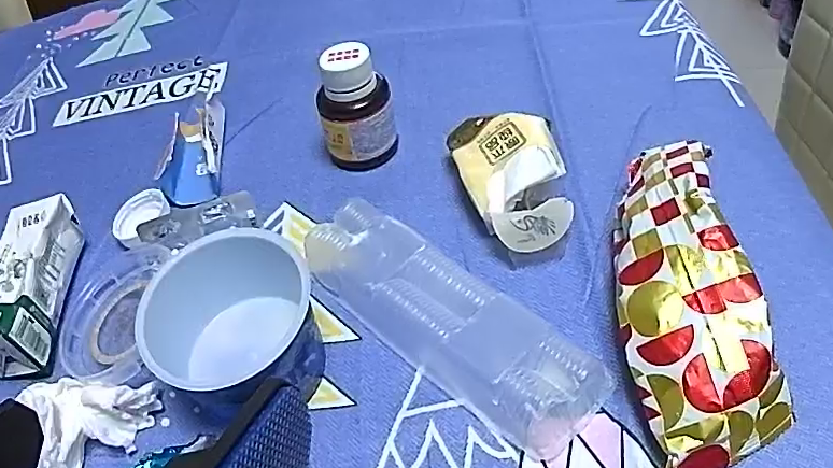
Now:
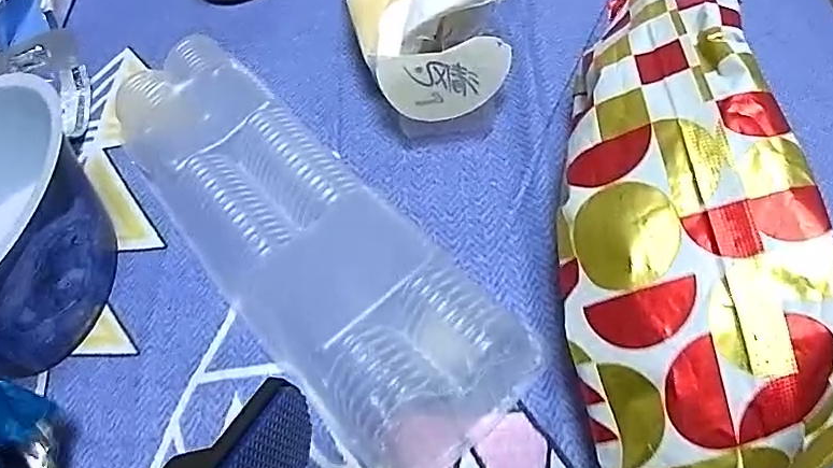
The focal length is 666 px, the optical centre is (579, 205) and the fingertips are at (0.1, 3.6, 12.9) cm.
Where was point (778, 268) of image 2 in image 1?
[735, 317]
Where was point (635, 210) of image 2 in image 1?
[658, 295]
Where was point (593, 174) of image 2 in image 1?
[634, 278]
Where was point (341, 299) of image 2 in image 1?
[499, 356]
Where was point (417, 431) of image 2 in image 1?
[548, 426]
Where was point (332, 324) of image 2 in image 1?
[495, 371]
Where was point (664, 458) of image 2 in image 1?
[685, 420]
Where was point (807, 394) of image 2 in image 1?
[757, 381]
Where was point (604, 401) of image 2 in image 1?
[651, 395]
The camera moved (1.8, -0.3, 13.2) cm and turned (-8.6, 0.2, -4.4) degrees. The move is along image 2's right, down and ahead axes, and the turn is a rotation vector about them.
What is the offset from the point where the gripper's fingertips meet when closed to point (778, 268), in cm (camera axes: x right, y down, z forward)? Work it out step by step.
Match in image 1: (735, 317)
Lens distortion: small
Corrected for the turn = (735, 317) rotated by (8.6, -0.2, 4.4) degrees = (725, 227)
Shift in x = 725 - 778 = -53 px
Pixels from centre = 725 - 579 = 146 px
Depth = (focal length · move right - pixels from centre · move ahead) / shift = (666 · 1.8 - 146 · 13.2) / (-53) = (1198.8 - 1927.2) / (-53) = -728.4 / (-53) = 13.7 cm
Right of the camera ≈ 4.3 cm
Down from the camera ≈ 1.4 cm
From the fingertips = (right, down, depth) - fingertips = (4.3, 1.4, 13.7) - (0.1, 3.6, 12.9) = (4.2, -2.2, 0.8) cm
Would closing now pinch that exact spot? no
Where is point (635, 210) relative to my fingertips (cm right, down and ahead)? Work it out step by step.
Match in image 1: (658, 295)
Lens distortion: small
Corrected for the turn = (658, 295) rotated by (8.6, -0.2, 4.4) degrees = (652, 200)
Shift in x = 652 - 635 = 17 px
Pixels from centre = 652 - 579 = 73 px
Depth = (focal length · move right - pixels from centre · move ahead) / shift = (666 · 1.8 - 73 · 13.2) / 17 = (1198.8 - 963.6) / 17 = 235.2 / 17 = 13.8 cm
Right of the camera = (x - centre x) · depth / focal length = (635 - 579) · 13.8 / 666 = 1.2 cm
Down from the camera = (y - centre y) · depth / focal length = (210 - 205) · 13.8 / 666 = 0.1 cm
From the fingertips = (right, down, depth) - fingertips = (1.2, 0.1, 13.8) - (0.1, 3.6, 12.9) = (1.1, -3.5, 0.9) cm
Would closing now pinch that exact spot? no
